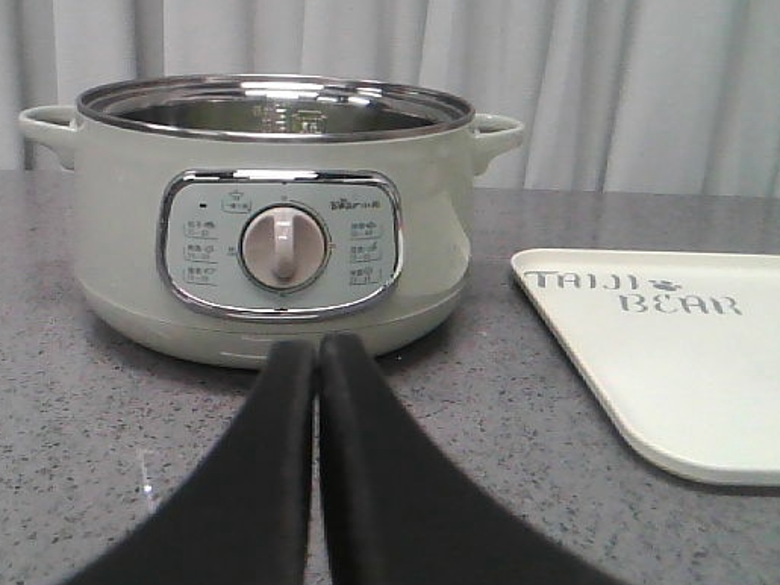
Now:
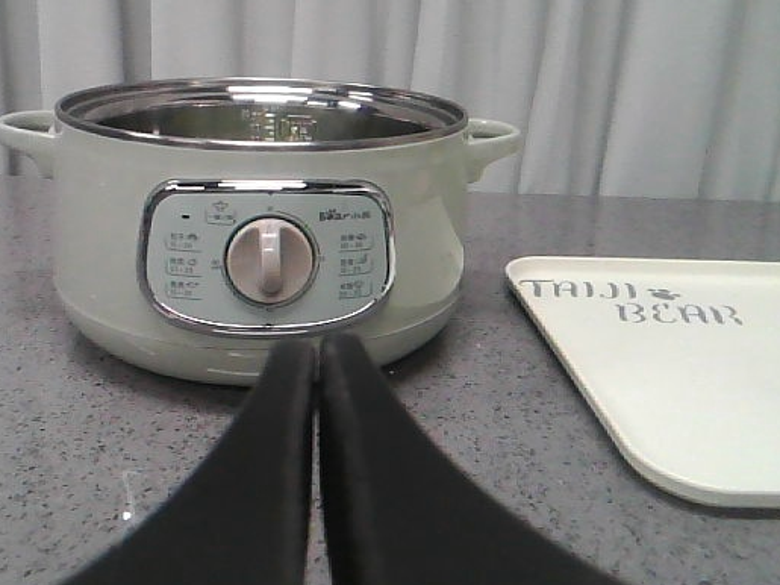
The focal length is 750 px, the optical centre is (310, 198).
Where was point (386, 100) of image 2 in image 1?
[395, 96]
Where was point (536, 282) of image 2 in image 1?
[541, 274]
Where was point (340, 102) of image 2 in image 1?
[349, 98]
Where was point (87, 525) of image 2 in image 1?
[110, 496]
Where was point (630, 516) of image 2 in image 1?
[629, 492]
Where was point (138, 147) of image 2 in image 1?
[157, 139]
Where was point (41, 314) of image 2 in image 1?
[61, 301]
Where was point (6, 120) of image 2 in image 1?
[28, 114]
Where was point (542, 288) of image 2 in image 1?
[547, 279]
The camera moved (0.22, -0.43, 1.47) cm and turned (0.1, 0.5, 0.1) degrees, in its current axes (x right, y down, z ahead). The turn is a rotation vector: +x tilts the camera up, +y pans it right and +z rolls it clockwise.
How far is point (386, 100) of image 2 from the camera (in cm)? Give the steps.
Match in image 1: (395, 96)
Lens distortion: small
Without the rotation = (395, 96) rotated by (-0.1, -0.5, -0.1) degrees = (388, 97)
Shift in y = 97 - 100 = -3 px, too small to triangulate
Depth ≈ 52.5 cm
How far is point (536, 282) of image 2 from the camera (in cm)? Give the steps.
Match in image 1: (541, 274)
Lens distortion: small
Without the rotation = (541, 274) rotated by (-0.1, -0.5, -0.1) degrees = (534, 275)
Shift in y = 275 - 282 = -7 px, too small to triangulate
Depth ≈ 53.8 cm
